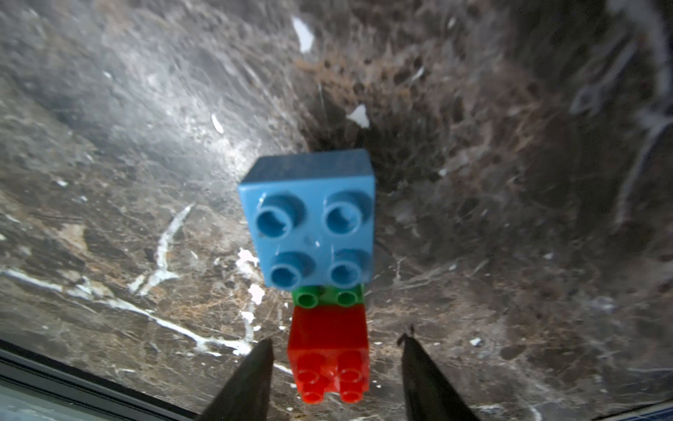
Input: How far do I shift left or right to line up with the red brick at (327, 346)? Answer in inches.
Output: 0.1 in left
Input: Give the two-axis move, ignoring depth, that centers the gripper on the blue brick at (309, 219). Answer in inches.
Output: 0.3 in left; 2.4 in up
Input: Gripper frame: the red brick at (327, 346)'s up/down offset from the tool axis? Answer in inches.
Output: 0.3 in up
